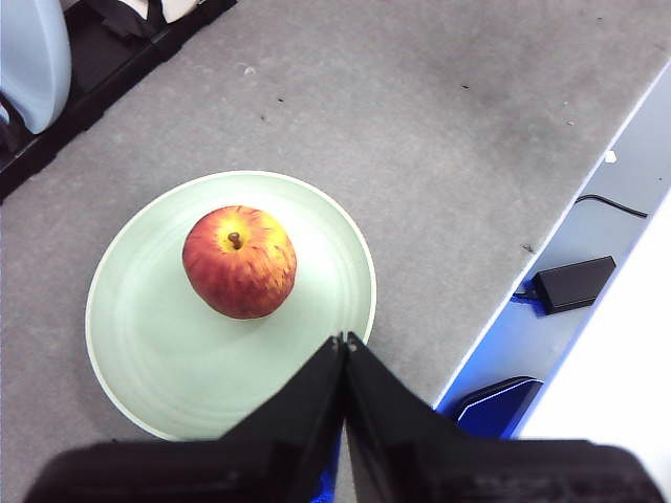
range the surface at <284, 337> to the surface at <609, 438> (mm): 229
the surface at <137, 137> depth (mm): 422
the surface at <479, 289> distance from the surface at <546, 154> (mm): 134
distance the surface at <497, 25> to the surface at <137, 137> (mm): 347
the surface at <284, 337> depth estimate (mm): 337
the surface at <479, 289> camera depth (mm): 349
